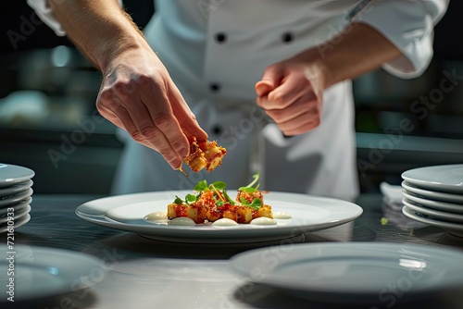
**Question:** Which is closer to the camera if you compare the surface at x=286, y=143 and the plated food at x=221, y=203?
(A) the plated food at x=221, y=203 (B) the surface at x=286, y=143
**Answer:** (A)

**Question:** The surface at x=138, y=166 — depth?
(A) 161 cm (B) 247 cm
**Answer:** (A)

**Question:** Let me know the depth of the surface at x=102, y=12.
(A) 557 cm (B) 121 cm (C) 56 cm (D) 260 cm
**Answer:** (B)

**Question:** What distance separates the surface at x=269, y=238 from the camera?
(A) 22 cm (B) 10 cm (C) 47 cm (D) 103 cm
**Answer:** (D)

